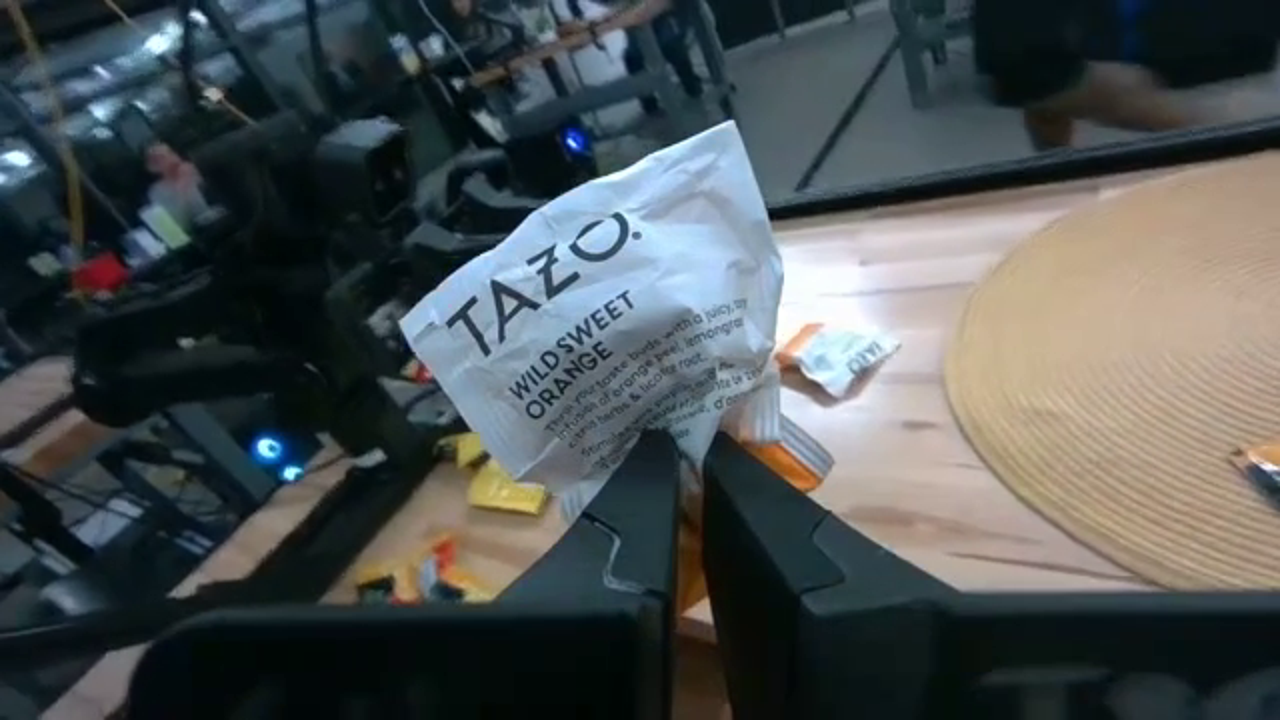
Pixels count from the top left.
[request] Find the true width of the white Tazo sachet located at x=593, y=337.
[reply] roughly 0.041 m
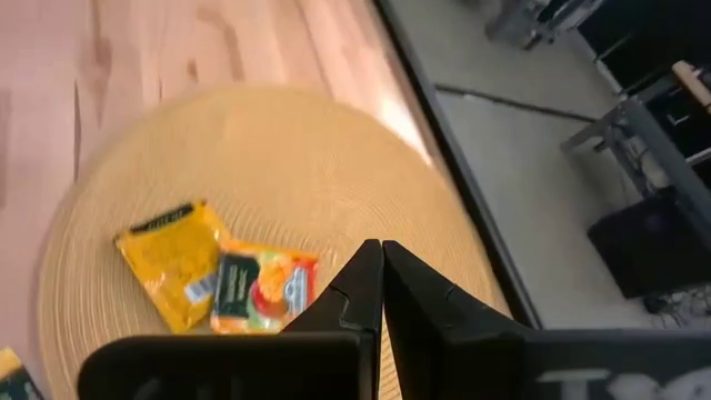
[request] Find the true width of the yellow sachet located at x=169, y=249.
[reply] roughly 0.061 m
